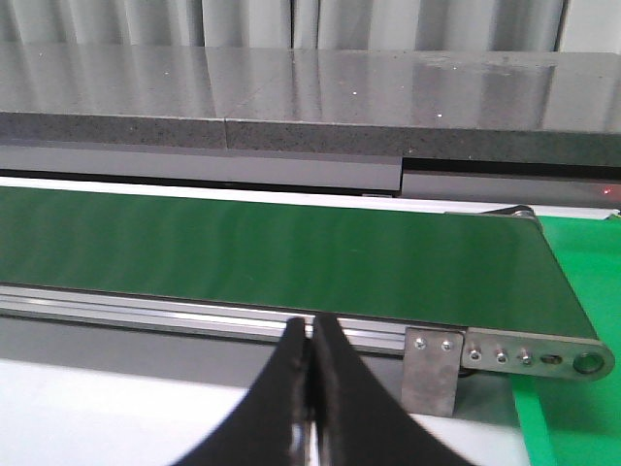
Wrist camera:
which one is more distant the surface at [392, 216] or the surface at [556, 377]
the surface at [392, 216]
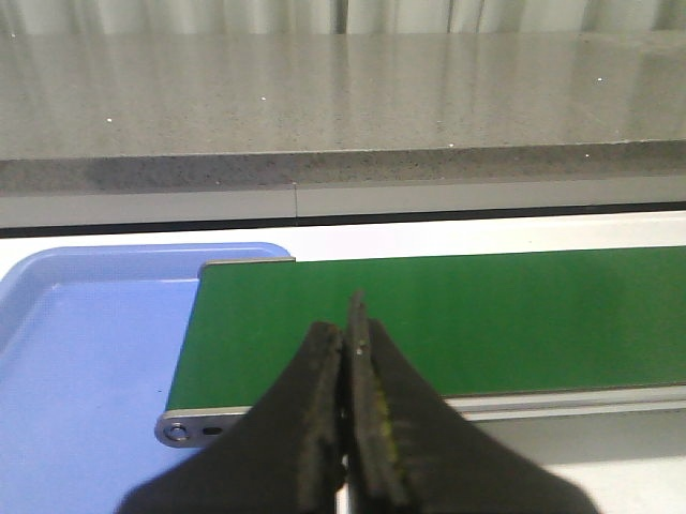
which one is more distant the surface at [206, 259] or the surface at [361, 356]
the surface at [206, 259]
